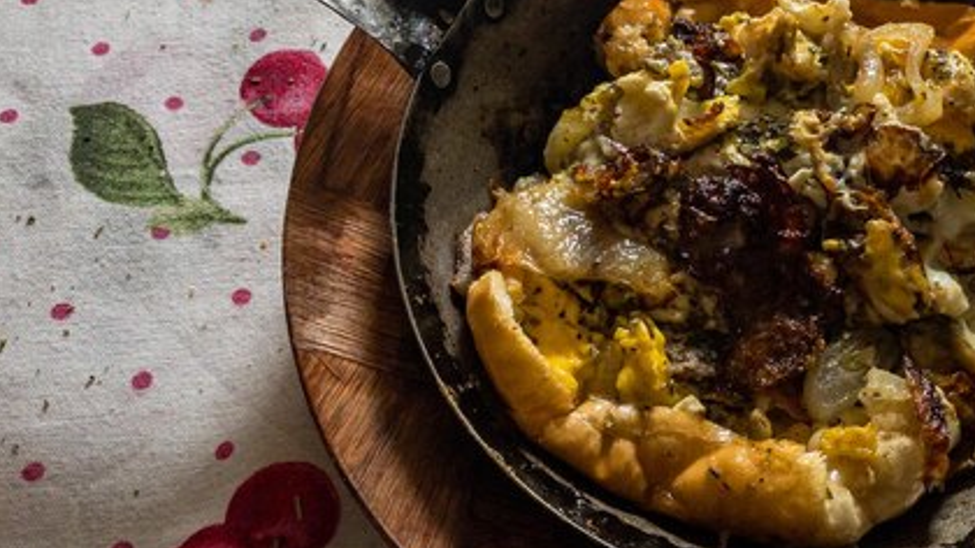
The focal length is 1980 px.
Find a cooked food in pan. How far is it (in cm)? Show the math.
Location: (774, 254)
Endpoints: (611, 491), (945, 8)
Size in the image = sqrt((945 - 611)**2 + (491 - 8)**2) = 587 px
Actual size ~ 14.9 cm
Distance from the camera = focal length * actual size / size in the image = 1980 * 14.9 / 587 = 50.3 cm
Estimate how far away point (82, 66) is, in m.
0.586
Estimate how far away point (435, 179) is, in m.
0.512
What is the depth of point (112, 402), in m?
0.533
